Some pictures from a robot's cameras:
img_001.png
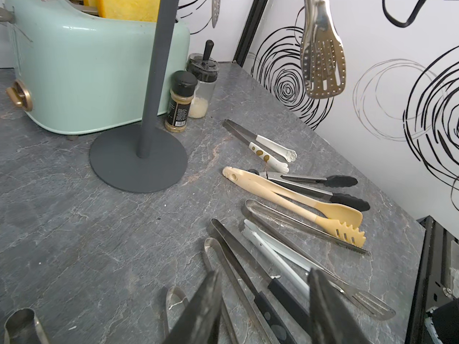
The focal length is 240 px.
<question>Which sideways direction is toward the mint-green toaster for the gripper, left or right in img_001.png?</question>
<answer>left</answer>
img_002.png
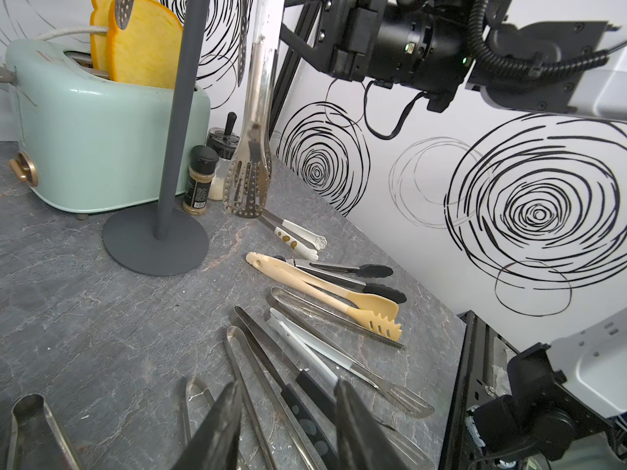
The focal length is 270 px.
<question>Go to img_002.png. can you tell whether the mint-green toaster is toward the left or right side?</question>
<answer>left</answer>
